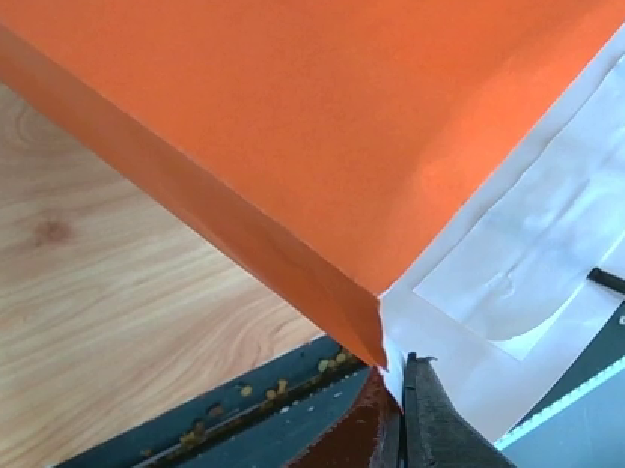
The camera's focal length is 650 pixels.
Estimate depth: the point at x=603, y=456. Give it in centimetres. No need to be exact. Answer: around 56 centimetres
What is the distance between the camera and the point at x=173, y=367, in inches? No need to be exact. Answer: around 15 inches
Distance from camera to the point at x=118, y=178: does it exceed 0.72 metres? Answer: no
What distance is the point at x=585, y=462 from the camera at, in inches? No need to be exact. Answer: around 21 inches
